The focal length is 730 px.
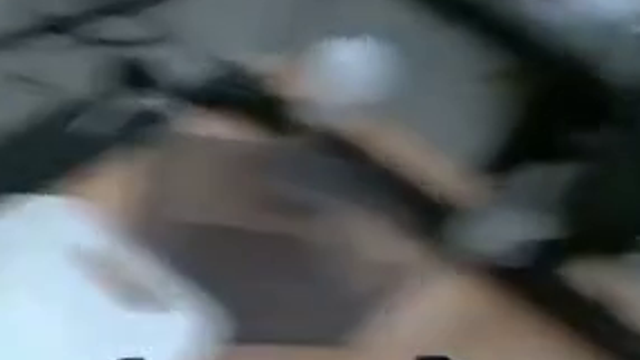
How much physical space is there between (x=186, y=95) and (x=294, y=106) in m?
0.119

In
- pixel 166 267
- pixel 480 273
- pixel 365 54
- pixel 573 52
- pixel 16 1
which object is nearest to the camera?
pixel 166 267

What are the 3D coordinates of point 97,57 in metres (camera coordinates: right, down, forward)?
(-0.745, -0.411, 2.387)

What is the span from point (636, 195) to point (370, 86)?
0.239 m

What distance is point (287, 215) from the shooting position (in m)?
0.635

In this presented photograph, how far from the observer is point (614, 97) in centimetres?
88.7

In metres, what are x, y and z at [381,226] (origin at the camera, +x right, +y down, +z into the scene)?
(0.052, 0.043, 0.659)

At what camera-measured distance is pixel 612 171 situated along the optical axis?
2.137 feet

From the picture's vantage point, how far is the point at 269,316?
0.523 meters

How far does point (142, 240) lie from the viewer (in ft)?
1.738

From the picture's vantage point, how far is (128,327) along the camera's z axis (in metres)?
0.410

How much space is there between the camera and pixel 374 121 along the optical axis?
0.848 meters

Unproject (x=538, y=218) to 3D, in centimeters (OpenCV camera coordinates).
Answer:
(22.1, 4.1, 78.7)

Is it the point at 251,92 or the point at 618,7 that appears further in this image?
the point at 618,7

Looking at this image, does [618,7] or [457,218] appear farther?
[618,7]

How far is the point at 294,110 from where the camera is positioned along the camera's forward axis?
75.2 centimetres

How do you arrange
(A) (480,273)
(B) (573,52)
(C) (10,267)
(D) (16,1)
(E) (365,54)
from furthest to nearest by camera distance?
(D) (16,1), (B) (573,52), (A) (480,273), (E) (365,54), (C) (10,267)

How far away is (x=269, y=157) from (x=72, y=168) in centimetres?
18.6

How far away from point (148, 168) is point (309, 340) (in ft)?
0.668

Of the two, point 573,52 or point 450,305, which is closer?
point 450,305

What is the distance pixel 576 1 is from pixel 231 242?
0.663 m

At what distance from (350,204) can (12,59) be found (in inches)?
72.27

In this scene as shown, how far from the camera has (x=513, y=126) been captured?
93.3 centimetres
